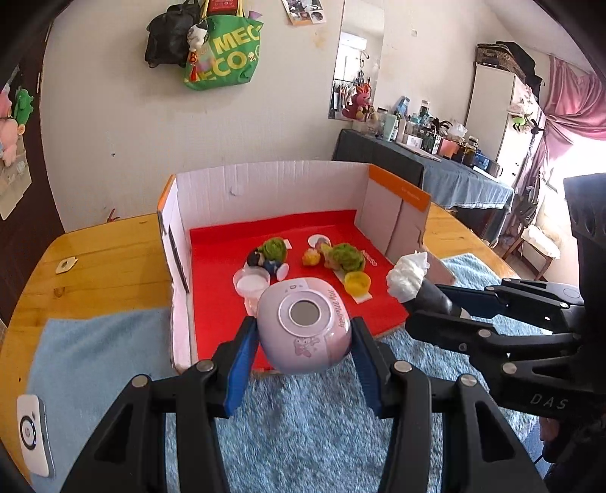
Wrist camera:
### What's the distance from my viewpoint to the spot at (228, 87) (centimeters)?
86.4

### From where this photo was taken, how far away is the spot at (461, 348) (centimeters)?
9.1

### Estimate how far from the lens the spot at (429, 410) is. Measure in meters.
0.052

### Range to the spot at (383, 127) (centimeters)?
105.7

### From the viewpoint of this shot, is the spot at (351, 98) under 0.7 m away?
No

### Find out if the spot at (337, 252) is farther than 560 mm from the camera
No

